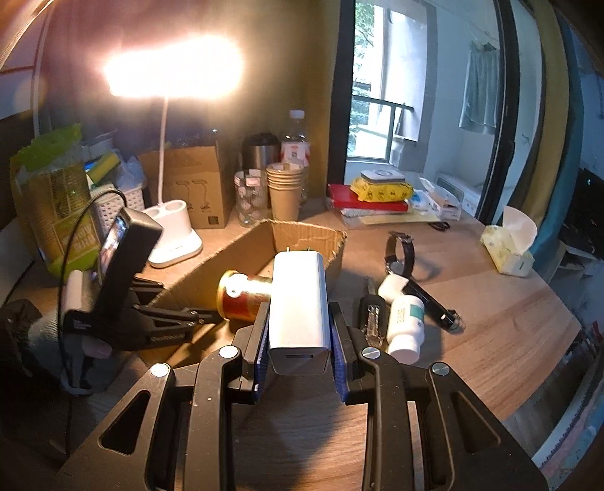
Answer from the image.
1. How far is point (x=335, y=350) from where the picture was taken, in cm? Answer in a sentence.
The depth is 8.5 cm.
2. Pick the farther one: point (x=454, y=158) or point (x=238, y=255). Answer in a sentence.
The more distant is point (x=454, y=158).
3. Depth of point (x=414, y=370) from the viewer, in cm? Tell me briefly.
Roughly 6.8 cm from the viewpoint.
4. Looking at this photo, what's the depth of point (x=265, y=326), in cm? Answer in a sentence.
It's roughly 9.7 cm from the lens.
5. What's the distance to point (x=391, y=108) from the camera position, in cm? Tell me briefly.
Roughly 193.0 cm from the viewpoint.
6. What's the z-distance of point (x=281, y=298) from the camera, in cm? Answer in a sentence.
The depth is 10.6 cm.
